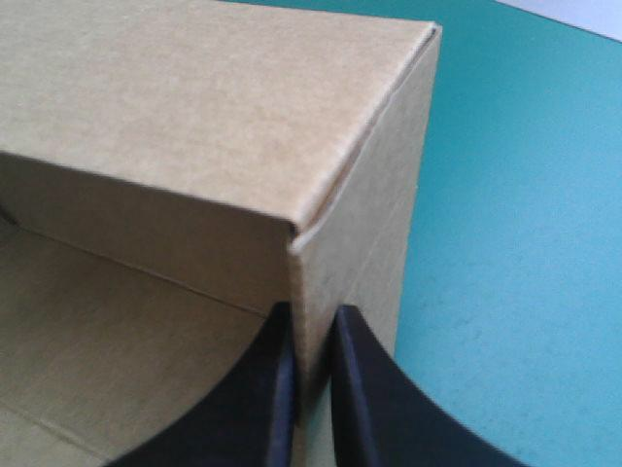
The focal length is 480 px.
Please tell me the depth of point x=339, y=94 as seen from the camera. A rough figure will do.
10 cm
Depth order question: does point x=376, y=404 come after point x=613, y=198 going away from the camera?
nope
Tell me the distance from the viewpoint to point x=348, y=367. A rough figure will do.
9 cm
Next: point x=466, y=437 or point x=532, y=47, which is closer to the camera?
point x=466, y=437
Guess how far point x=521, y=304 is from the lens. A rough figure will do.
27 cm
